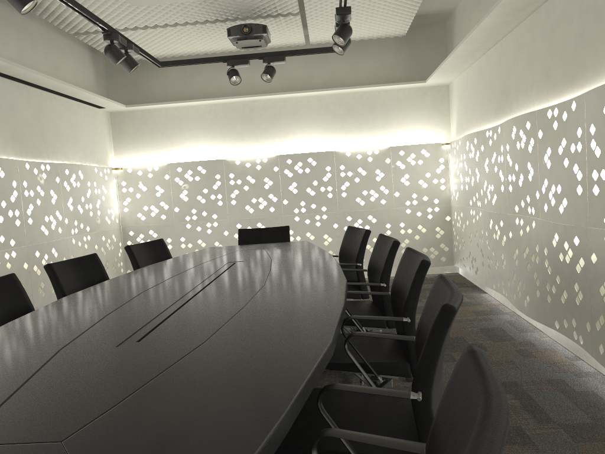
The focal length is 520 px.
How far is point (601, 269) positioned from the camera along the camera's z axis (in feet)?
8.13

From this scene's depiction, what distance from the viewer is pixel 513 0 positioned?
9.77ft

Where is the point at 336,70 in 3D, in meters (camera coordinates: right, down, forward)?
(0.36, -1.68, 5.62)

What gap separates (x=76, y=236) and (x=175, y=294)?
306 centimetres

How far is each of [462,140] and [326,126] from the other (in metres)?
1.49

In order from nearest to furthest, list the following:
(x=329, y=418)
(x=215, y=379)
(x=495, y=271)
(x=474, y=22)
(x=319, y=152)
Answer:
(x=215, y=379) → (x=329, y=418) → (x=495, y=271) → (x=474, y=22) → (x=319, y=152)

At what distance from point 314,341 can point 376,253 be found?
5.41ft

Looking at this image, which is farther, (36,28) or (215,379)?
(36,28)

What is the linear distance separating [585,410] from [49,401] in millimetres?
2171

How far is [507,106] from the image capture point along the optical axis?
12.5 feet

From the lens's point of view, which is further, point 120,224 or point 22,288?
point 120,224

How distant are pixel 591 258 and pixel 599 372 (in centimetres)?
62

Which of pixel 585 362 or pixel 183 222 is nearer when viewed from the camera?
pixel 585 362

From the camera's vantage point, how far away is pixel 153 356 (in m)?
1.32

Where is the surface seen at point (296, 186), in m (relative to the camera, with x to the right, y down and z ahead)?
(-0.07, -0.43, 5.61)

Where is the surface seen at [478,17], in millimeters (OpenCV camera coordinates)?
(1467, -1749, 4374)

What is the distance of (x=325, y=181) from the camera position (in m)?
5.59

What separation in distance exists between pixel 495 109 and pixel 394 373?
2812 mm

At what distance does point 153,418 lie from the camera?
953mm

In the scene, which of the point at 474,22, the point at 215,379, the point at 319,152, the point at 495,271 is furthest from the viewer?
the point at 319,152

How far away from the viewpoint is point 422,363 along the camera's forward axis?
4.12 feet

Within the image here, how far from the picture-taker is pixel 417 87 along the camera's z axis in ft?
18.3

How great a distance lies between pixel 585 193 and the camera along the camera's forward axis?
258 cm
